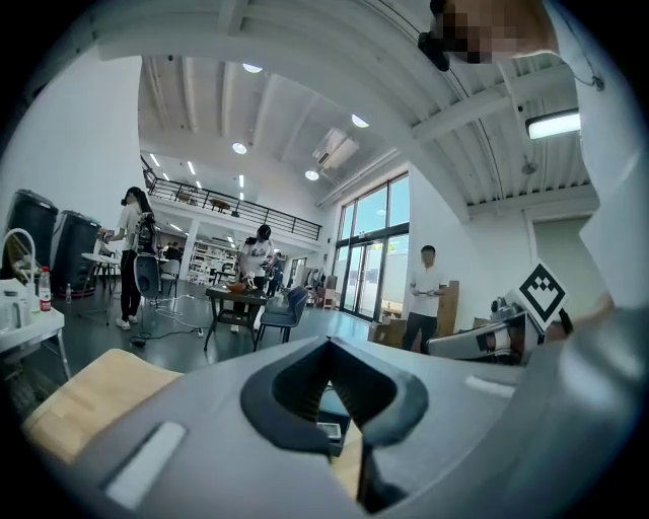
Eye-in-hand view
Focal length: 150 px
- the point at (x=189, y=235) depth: 4.36 m.
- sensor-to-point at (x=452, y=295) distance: 1.99 m.
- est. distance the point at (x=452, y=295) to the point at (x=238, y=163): 8.19 m.
